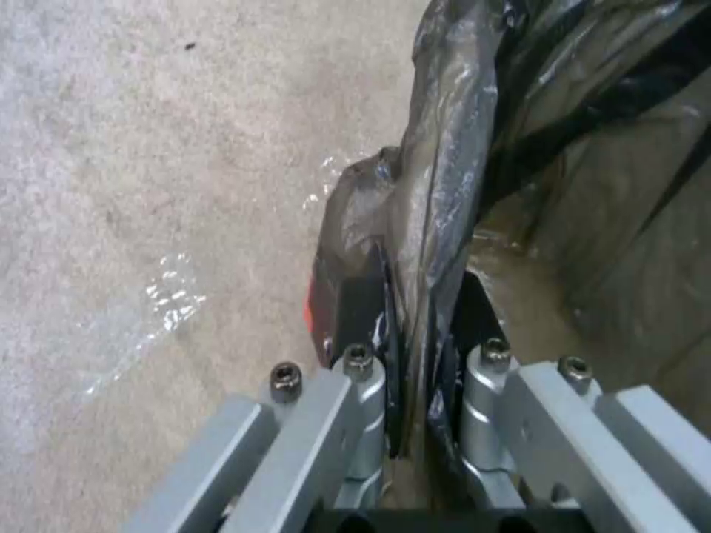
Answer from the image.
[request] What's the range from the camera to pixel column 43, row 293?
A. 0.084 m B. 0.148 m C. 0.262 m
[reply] C
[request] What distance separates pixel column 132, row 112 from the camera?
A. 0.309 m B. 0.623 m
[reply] A
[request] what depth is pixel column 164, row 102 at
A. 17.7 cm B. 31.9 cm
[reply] B
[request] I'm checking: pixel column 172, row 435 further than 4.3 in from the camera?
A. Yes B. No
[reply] A
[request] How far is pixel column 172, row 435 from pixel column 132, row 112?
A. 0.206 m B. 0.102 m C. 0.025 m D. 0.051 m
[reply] A
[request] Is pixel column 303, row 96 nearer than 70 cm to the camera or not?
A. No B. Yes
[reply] B
